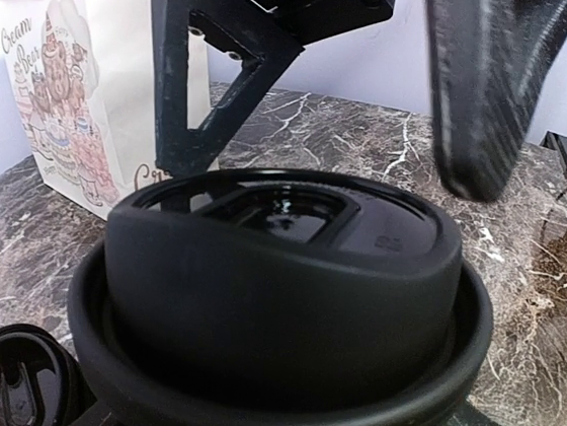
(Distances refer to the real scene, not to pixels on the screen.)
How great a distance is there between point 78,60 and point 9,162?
370 millimetres

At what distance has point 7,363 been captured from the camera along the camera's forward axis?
0.142 metres

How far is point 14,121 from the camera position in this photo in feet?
1.370

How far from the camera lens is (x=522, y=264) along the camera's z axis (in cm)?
23.8

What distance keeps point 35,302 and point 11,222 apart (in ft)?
0.482

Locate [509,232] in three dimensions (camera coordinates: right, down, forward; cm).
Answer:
(20.5, 1.9, 26.9)

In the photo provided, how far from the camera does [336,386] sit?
49mm

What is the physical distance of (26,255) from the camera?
26.1 cm

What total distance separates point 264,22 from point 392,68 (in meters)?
0.486

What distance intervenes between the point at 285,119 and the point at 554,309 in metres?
0.397

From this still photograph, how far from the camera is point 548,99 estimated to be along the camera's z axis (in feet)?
1.404

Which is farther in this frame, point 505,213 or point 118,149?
point 505,213

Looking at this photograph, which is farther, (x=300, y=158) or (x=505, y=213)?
(x=300, y=158)

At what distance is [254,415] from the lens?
0.043 m

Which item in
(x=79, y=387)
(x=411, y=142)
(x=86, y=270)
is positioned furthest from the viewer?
(x=411, y=142)

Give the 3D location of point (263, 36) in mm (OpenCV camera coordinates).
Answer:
(-8, -71, 127)

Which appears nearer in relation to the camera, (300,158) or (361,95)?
(300,158)

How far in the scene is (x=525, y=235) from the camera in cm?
26.4

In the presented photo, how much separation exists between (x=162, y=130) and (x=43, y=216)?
300 millimetres

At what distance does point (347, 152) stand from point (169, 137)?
0.308 m

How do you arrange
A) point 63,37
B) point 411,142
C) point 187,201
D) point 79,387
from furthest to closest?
point 411,142
point 63,37
point 79,387
point 187,201

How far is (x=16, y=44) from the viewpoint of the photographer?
0.241 m

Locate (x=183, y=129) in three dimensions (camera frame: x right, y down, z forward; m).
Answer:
(-0.033, -0.027, 0.108)
